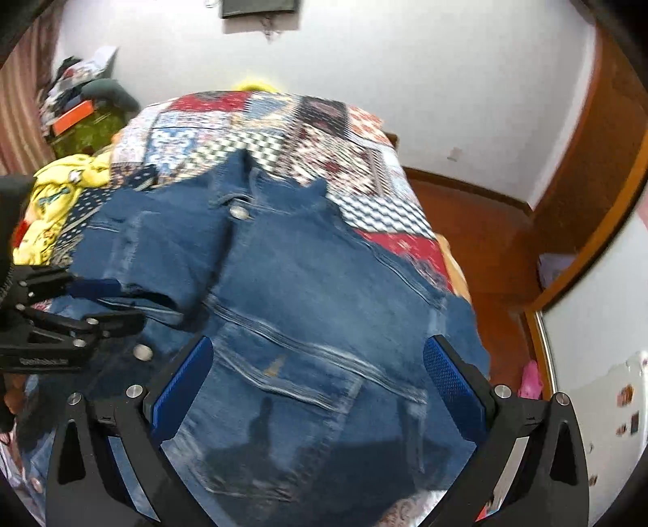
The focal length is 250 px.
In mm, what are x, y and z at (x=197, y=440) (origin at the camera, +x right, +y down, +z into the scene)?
(-87, 128, 136)

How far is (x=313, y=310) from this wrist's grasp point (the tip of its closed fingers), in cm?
11.4

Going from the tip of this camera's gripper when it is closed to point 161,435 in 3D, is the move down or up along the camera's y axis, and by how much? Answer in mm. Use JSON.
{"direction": "down", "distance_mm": 17}

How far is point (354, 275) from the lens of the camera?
10.78 inches

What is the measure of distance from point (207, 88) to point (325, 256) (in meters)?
1.465

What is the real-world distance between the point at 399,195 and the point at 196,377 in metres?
0.450

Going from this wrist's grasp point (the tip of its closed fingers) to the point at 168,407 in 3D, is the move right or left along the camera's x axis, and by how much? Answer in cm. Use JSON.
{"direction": "left", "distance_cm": 5.0}

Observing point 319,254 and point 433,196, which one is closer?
point 319,254

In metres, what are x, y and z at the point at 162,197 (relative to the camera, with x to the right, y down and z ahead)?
(-0.233, -0.108, 0.318)

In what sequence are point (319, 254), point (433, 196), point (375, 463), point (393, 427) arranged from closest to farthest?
1. point (375, 463)
2. point (393, 427)
3. point (319, 254)
4. point (433, 196)

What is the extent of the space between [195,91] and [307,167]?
1.278 m

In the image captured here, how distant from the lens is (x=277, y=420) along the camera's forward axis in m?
0.168

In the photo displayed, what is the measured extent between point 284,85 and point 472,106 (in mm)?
1122

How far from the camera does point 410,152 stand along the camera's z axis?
1.388 metres

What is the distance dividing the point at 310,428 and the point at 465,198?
177.5 cm

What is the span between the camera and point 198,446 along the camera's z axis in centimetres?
13.3

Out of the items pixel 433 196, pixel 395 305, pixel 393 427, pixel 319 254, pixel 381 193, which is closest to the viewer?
pixel 393 427

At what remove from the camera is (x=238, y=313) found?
0.236 m

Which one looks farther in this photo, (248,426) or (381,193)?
(381,193)

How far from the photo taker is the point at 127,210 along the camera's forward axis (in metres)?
0.300

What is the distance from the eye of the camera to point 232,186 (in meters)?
0.315

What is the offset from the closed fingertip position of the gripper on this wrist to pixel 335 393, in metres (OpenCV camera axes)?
(0.016, 0.069, 0.061)

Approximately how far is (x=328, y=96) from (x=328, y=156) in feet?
3.182

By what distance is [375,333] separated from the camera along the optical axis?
0.229m

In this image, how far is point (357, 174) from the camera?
0.479 meters

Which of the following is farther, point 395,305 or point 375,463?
point 395,305

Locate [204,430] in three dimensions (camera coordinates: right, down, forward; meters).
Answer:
(-0.084, 0.124, 0.146)
